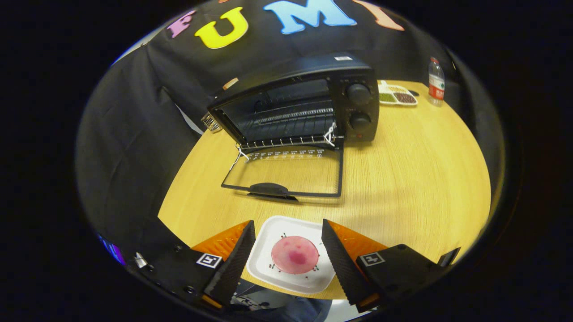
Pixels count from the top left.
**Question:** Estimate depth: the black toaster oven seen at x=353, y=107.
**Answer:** 8.0 in

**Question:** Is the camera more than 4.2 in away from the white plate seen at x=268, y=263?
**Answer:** yes

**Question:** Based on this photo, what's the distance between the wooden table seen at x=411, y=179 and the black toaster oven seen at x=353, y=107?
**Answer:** 7.1 in

